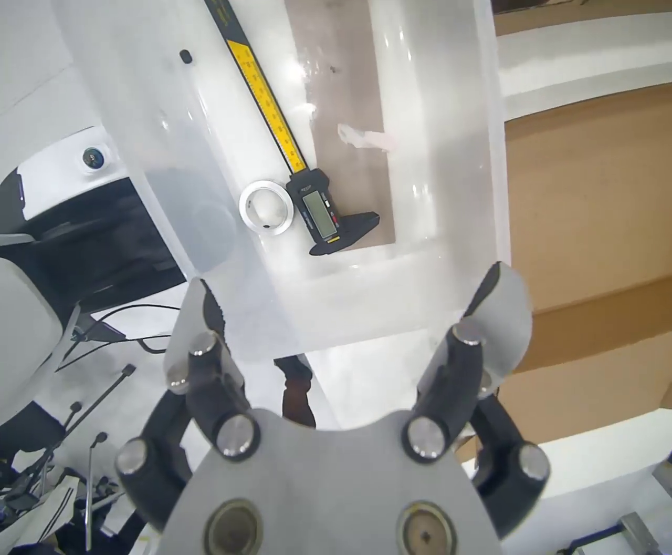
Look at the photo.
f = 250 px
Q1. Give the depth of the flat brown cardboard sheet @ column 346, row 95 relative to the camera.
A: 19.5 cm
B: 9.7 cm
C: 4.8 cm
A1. A

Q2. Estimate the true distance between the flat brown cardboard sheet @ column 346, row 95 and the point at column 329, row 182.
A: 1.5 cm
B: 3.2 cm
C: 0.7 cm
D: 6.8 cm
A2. D

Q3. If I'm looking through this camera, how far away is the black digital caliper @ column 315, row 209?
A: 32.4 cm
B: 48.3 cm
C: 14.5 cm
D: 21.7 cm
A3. D

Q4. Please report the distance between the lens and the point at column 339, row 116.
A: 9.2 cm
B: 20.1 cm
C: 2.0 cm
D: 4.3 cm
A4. B

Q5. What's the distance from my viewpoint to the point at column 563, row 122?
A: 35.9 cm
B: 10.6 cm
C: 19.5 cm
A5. C

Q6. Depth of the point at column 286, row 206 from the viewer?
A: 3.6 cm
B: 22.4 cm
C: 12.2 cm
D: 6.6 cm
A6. B

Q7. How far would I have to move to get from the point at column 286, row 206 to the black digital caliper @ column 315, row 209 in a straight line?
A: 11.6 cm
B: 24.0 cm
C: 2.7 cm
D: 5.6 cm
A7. C

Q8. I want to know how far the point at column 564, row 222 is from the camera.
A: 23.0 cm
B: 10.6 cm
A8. A

